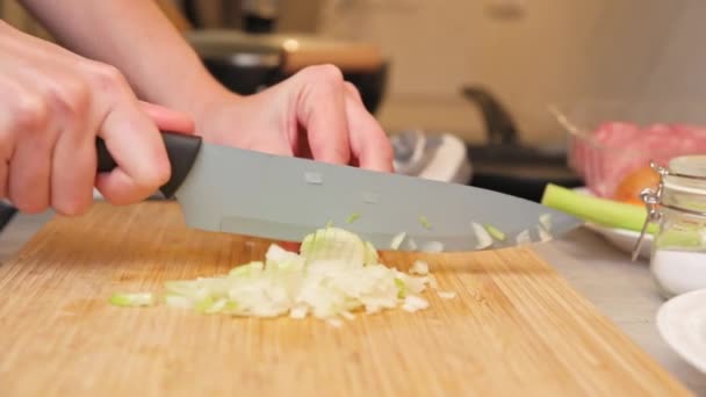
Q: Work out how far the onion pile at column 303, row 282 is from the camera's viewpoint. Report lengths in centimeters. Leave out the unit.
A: 65.9
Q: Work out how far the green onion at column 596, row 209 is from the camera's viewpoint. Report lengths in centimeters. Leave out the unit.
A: 76.1
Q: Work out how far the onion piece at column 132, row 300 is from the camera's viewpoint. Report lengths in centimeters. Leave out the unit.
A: 64.7
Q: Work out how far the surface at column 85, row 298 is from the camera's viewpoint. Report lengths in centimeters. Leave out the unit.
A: 65.5
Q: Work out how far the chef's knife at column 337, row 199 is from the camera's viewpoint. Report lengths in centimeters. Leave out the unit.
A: 70.4
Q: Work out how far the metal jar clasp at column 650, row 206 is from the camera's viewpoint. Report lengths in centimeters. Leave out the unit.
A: 70.7
